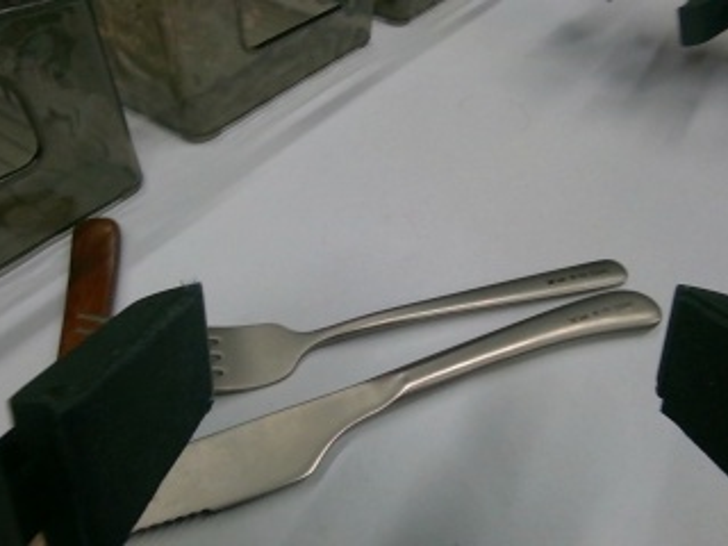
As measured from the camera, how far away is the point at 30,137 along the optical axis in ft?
0.55

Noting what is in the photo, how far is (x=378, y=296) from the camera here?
0.597ft

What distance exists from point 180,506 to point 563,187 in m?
0.20

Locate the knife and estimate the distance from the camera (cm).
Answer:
[387,399], 15.2 cm

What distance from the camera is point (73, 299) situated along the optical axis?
0.546 feet

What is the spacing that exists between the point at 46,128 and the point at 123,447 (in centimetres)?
14.3

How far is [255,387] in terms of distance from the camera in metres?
0.15

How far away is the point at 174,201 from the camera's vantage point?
0.684 ft

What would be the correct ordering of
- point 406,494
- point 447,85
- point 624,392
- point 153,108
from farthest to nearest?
point 447,85
point 153,108
point 624,392
point 406,494

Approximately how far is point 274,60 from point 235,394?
0.558ft

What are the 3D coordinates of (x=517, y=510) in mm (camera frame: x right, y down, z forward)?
(43, 66, 135)

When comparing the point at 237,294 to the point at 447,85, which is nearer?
the point at 237,294

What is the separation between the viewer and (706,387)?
7.5 cm

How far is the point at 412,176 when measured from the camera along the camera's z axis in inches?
9.05

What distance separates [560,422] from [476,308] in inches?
1.88

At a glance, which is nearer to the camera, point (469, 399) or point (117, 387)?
point (117, 387)

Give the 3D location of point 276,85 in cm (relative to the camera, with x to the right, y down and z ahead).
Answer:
(-4.5, -9.7, 25.7)

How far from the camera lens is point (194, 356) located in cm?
8.2
